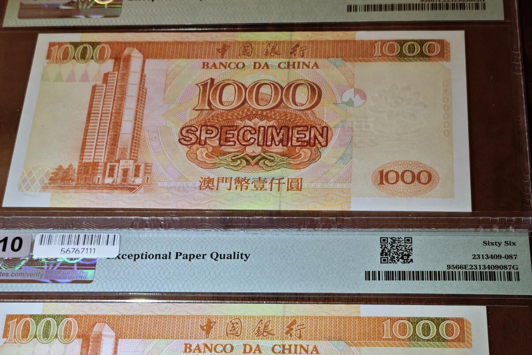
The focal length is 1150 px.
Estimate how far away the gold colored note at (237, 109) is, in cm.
41.7
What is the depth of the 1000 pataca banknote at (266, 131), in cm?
41.7
